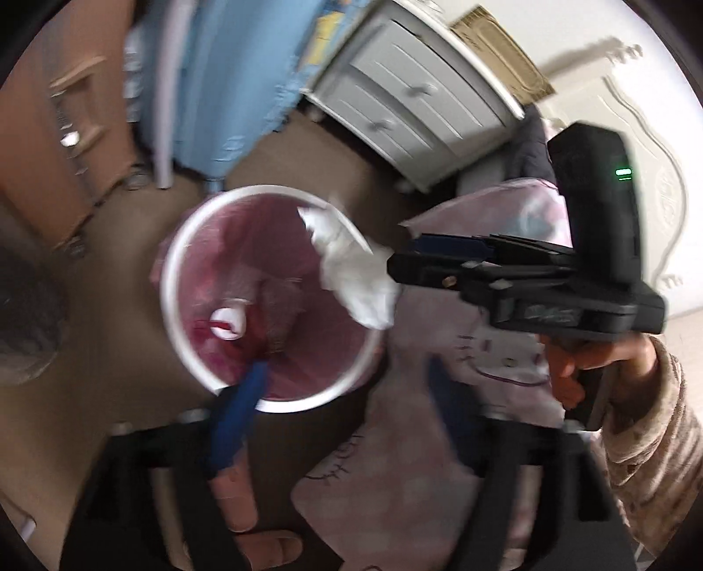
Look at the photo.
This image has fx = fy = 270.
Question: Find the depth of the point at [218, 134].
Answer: 34.5cm

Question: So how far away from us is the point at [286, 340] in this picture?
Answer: 46.3cm

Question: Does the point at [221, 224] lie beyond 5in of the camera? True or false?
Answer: true

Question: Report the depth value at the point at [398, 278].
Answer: 15.1cm

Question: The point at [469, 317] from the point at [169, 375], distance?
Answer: 53.1cm

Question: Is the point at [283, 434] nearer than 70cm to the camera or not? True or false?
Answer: true

